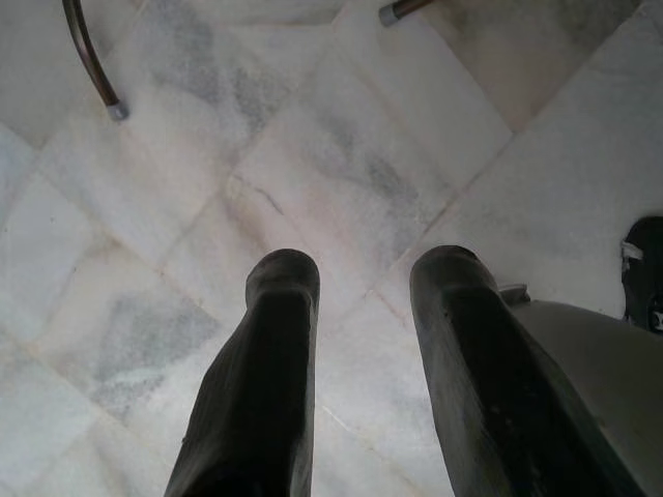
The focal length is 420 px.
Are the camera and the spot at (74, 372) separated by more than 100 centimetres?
No.

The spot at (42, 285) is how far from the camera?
67.0 centimetres.

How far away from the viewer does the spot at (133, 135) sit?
63.2 centimetres.

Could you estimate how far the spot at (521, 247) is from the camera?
57.6 centimetres.

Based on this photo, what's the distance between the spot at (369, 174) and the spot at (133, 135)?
35.8 centimetres.

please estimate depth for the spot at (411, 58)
57.9 centimetres.

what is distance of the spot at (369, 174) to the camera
59.5 centimetres.

